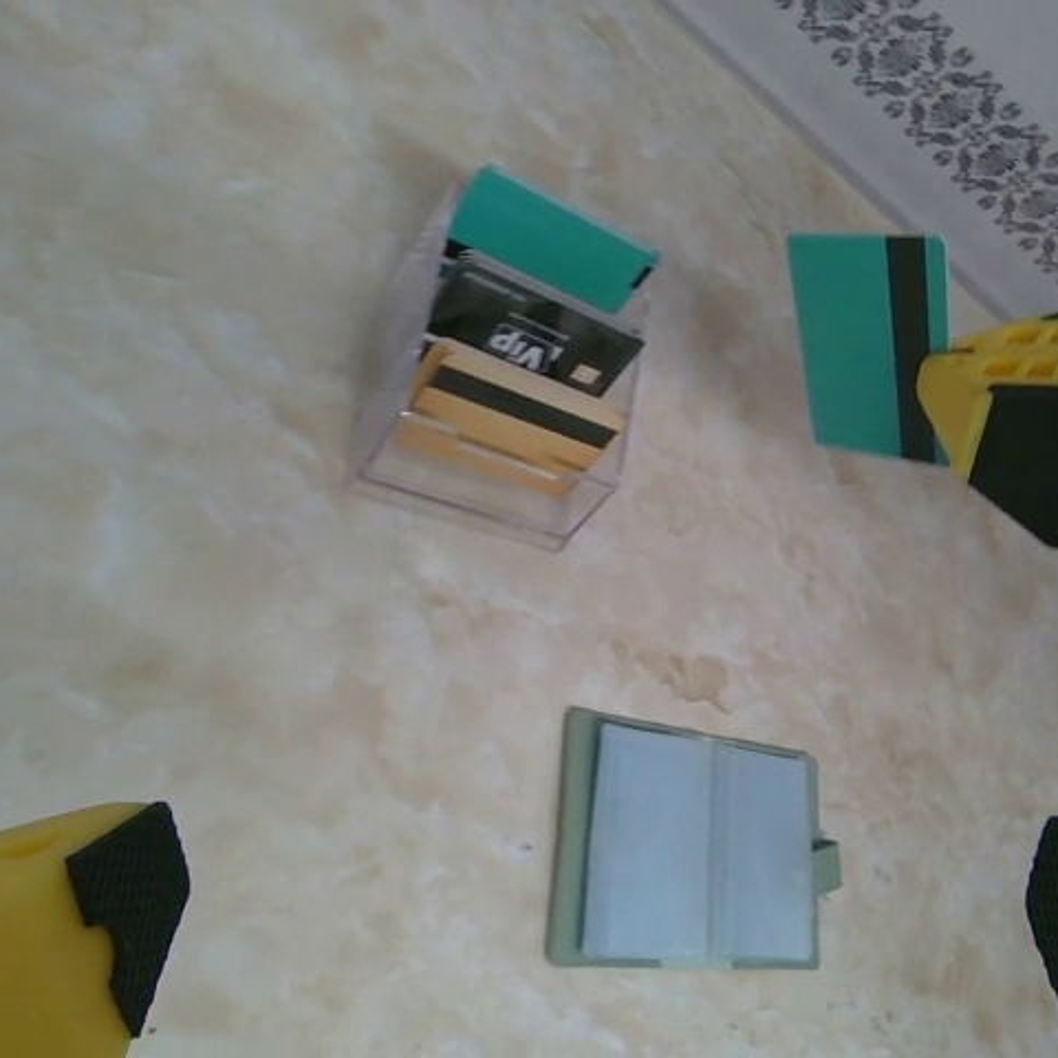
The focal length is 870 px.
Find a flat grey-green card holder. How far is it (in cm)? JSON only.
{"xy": [682, 843], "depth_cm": 39.6}
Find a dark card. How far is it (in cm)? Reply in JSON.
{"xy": [534, 349], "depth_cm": 37.3}
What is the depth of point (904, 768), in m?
0.52
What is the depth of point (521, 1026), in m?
0.34
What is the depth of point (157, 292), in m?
0.33
